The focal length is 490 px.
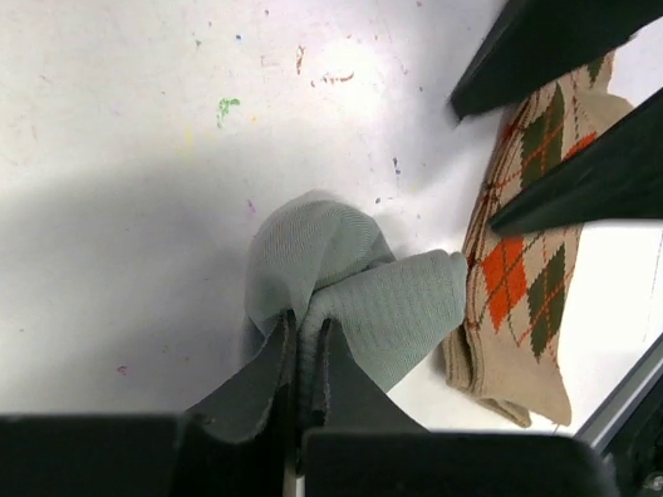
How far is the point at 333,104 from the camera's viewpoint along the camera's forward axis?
167 millimetres

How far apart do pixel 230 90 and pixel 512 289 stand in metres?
0.146

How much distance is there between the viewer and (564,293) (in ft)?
0.793

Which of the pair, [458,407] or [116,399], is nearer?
[116,399]

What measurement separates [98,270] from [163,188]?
27mm

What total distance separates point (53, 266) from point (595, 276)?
0.275m

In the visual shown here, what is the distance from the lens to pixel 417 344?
148mm

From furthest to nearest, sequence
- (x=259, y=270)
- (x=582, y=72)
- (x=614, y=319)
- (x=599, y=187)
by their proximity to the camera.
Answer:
(x=614, y=319)
(x=582, y=72)
(x=259, y=270)
(x=599, y=187)

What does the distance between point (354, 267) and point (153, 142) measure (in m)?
0.067

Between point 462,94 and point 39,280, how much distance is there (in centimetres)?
12.9

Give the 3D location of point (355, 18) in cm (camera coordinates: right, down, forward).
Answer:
(0.8, -7.9, 17.2)

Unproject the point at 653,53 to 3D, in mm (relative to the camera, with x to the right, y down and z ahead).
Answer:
(208, -126, 319)

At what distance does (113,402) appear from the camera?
127mm

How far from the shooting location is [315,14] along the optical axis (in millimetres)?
162

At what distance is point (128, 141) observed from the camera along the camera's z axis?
12.8 centimetres

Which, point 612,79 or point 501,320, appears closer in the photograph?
point 501,320

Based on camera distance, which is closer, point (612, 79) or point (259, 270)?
point (259, 270)

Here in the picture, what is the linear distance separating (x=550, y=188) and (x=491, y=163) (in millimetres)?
99

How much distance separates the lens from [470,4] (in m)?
0.208

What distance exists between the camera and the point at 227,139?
145 millimetres

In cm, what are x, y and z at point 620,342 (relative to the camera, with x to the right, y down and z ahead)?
(18.3, 5.9, 30.6)

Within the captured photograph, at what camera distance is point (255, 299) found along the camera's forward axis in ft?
0.480

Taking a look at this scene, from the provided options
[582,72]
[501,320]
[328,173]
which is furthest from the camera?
[582,72]
